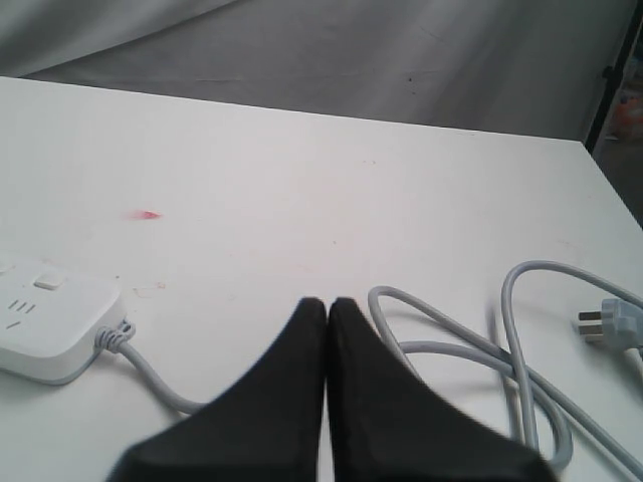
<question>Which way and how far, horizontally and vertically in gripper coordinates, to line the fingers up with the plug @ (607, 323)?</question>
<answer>8.0 inches to the right / 4.7 inches down</answer>
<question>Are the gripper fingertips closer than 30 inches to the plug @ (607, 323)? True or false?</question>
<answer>True</answer>
